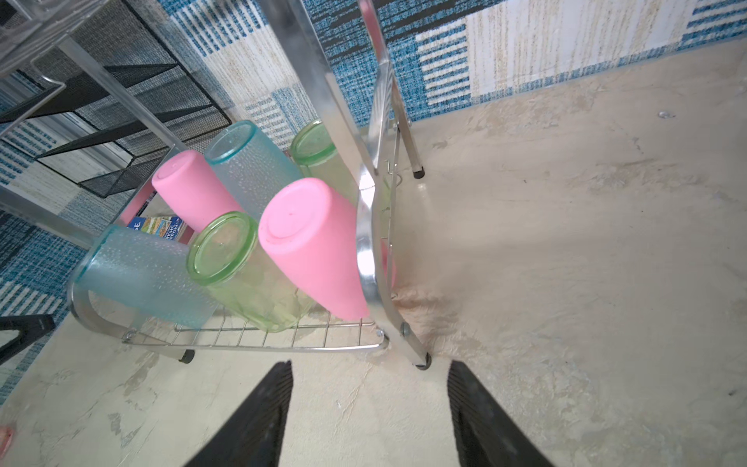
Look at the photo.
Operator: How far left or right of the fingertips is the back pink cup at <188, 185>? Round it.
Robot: 0.20 m to the left, more or less.
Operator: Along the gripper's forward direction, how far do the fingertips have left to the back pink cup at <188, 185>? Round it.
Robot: 0.23 m or so.
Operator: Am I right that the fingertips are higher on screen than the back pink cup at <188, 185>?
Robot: No.
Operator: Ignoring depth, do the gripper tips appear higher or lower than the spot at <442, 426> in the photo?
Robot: In the photo, the gripper tips appear higher than the spot at <442, 426>.
